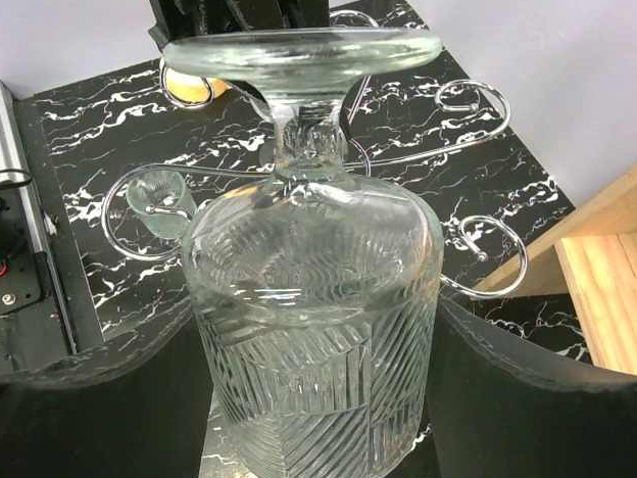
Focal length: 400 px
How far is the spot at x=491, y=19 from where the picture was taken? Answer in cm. 62.9
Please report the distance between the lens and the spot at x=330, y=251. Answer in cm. 9.1
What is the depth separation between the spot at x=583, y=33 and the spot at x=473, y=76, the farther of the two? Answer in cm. 21.3
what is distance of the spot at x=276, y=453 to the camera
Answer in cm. 10.9
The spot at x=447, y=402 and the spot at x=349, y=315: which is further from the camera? spot at x=447, y=402
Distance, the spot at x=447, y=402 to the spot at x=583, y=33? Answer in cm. 58.8
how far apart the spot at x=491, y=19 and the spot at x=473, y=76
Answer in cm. 10.4
